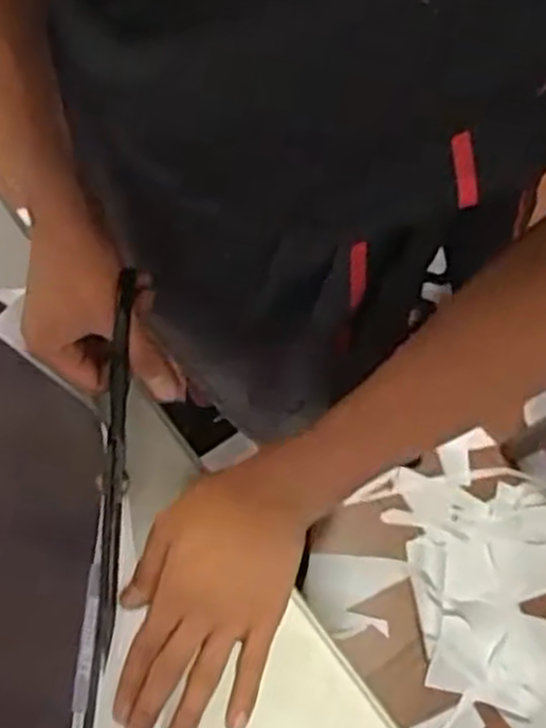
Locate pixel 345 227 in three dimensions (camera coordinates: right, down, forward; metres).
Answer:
(0.033, -0.065, 0.406)

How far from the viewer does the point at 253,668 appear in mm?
483

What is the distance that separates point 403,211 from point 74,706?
0.342 metres

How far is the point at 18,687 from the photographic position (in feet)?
1.568

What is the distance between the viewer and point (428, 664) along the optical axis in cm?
121.4

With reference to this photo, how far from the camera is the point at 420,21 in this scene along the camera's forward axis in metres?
0.309

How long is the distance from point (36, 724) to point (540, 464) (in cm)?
106.4

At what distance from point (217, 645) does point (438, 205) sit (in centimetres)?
27.6

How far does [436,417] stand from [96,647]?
25.2cm

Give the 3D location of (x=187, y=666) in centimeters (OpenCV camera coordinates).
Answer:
(-5.1, 18.1, 47.4)

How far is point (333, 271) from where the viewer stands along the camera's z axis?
1.415ft

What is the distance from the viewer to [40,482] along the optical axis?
1.720ft

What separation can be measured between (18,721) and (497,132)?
41.3 centimetres

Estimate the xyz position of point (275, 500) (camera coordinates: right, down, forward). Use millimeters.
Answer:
(1, 77, 455)

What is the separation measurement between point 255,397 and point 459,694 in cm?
81.1

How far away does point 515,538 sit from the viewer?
1.304m

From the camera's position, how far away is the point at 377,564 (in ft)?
4.220

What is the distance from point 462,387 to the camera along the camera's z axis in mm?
397
